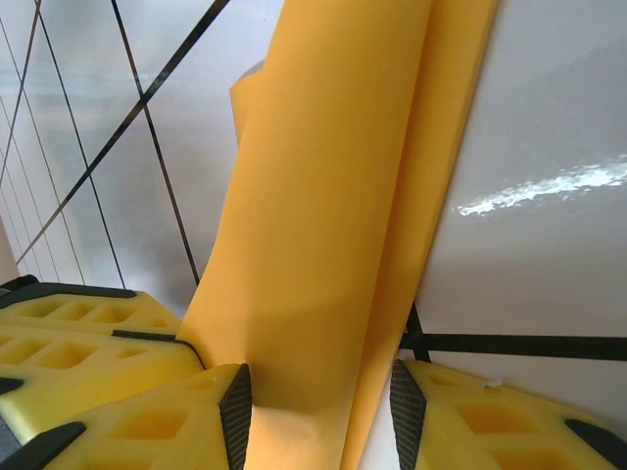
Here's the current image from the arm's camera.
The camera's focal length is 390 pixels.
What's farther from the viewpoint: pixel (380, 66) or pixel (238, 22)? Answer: Pixel (238, 22)
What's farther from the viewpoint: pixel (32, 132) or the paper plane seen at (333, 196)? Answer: Pixel (32, 132)
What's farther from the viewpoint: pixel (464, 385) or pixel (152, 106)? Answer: Pixel (152, 106)
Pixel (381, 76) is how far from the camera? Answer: 0.070 metres
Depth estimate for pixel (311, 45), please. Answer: 0.072 metres
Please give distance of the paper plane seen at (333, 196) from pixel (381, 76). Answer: 0.024 metres
